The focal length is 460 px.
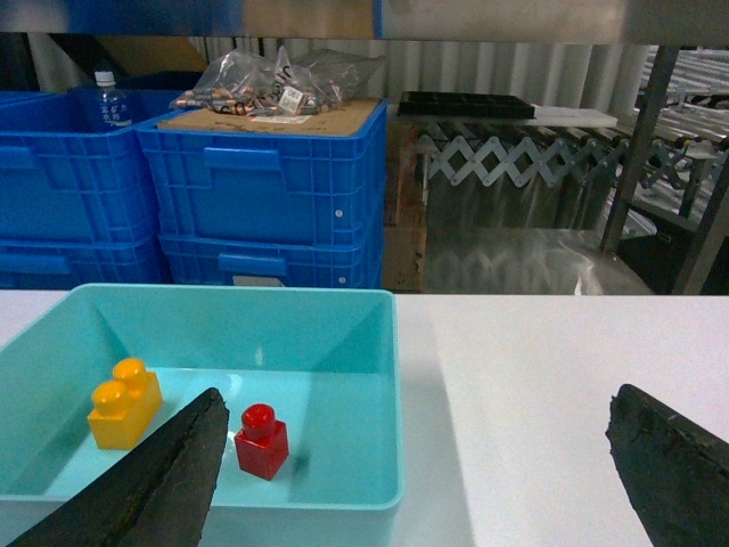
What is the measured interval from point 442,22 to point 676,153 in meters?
1.057

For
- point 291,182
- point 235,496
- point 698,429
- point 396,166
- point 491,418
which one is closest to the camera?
point 698,429

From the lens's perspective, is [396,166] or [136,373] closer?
[136,373]

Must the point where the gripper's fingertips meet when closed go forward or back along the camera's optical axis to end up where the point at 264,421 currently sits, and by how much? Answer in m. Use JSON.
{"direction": "forward", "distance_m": 0.250}

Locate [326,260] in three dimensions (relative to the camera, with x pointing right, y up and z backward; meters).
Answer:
(-0.066, 0.035, -0.673)

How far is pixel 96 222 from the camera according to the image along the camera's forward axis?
0.646 metres

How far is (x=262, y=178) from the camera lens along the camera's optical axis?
2.057 ft

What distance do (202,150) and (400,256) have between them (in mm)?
591

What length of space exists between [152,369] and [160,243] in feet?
0.945

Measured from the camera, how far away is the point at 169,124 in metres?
0.648

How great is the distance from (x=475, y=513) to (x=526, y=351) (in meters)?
0.231

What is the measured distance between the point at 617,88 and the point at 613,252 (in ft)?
3.373

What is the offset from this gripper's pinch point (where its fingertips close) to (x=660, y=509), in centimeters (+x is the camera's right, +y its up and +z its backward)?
(4.4, -1.8, 1.8)

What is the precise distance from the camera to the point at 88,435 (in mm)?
402

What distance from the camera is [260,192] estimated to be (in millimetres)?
638

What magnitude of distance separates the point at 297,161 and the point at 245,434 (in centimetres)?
37.9

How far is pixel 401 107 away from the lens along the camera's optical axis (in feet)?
5.203

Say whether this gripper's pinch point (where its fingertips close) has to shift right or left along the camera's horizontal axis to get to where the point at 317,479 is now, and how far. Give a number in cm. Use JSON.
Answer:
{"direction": "left", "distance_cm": 5.3}

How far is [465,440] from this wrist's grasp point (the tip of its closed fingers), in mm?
347

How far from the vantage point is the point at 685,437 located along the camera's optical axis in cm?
8.3

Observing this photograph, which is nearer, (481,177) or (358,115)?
(358,115)

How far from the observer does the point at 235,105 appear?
2.557 ft

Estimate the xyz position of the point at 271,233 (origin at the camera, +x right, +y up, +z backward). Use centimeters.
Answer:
(-14.5, 7.5, -66.8)

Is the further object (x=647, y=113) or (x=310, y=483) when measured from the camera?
(x=647, y=113)

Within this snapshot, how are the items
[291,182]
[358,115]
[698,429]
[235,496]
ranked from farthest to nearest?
[358,115], [291,182], [235,496], [698,429]

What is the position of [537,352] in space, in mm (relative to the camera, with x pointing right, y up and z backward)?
(195, -80, -538)

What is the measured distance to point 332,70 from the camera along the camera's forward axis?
0.866 metres
